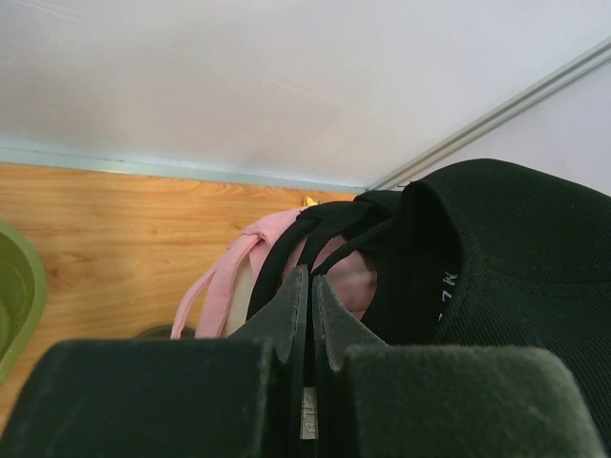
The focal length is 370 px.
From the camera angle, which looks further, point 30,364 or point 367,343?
point 30,364

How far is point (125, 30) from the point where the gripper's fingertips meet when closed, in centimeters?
38.5

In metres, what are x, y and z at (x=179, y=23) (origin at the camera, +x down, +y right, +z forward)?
(-0.226, -0.143, 0.398)

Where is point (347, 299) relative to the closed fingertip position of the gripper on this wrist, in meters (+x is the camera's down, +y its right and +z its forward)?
(0.012, 0.018, 0.023)

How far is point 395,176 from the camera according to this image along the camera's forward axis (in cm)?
95.1

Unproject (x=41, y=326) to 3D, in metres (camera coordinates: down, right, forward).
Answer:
(0.114, -0.325, 0.444)

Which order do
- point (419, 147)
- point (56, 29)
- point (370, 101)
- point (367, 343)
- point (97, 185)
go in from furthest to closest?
point (419, 147) > point (370, 101) > point (97, 185) > point (56, 29) > point (367, 343)

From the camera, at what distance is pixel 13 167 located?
19.24 inches

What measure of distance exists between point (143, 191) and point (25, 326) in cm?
32.8

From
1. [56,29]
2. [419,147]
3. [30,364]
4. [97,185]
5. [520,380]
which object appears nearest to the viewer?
[520,380]

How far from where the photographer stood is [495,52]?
59.0cm

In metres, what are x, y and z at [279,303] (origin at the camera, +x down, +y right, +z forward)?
(0.020, -0.009, 0.104)

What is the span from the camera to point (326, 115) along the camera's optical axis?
63.8cm

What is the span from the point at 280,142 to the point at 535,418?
0.680m

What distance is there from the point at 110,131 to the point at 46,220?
151mm

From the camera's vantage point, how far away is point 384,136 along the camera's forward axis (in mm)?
765

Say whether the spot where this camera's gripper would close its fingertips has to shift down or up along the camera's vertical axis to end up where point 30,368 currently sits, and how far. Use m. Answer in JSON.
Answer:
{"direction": "down", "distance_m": 0.138}

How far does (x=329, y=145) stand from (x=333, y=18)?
30.5cm

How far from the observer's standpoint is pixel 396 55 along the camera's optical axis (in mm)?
537

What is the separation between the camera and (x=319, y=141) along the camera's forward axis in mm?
714

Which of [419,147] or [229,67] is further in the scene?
[419,147]

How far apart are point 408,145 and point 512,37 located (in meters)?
0.300

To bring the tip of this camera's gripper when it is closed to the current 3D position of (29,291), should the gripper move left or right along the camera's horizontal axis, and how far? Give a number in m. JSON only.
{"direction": "left", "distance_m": 0.252}

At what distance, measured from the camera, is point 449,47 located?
21.59 inches

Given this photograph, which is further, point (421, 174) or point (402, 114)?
point (421, 174)

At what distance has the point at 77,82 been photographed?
43.6cm

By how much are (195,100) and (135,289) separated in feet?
0.920
